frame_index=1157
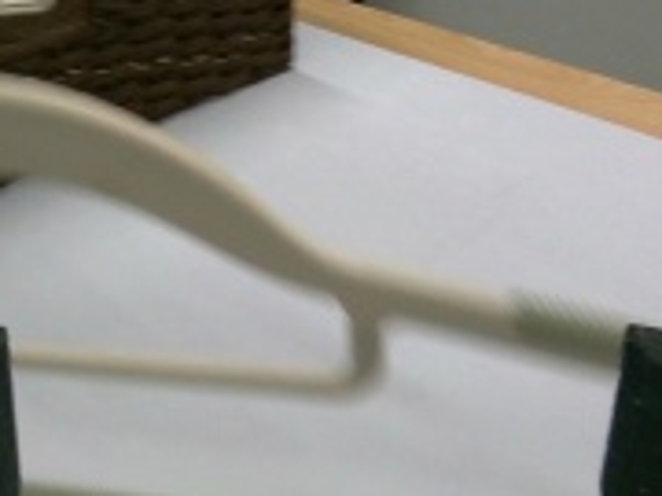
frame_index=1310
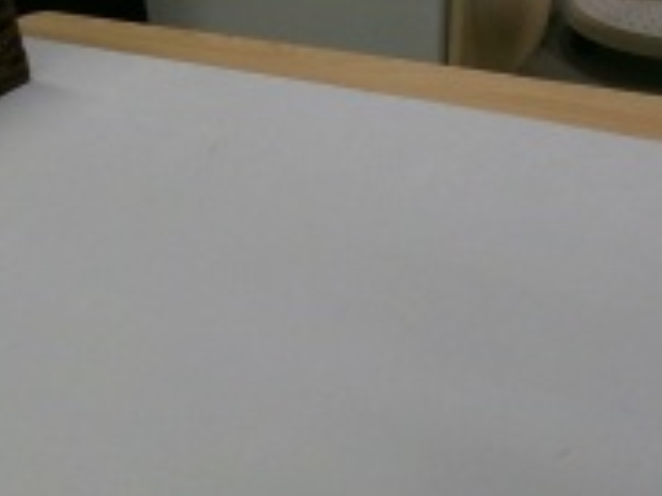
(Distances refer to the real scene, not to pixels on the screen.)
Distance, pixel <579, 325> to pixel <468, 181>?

11.5 cm

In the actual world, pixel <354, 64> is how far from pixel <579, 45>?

160.5 cm

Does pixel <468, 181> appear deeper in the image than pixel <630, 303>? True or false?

true

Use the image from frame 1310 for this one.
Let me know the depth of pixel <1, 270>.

36.7 cm

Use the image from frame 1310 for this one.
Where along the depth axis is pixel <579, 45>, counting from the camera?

204.2 cm

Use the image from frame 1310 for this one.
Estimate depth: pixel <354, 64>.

58.3 cm

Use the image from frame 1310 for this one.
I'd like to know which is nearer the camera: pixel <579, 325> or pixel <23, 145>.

pixel <579, 325>

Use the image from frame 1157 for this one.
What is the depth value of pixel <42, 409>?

28.6 cm

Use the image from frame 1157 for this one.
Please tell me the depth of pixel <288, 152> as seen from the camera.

44.2 cm

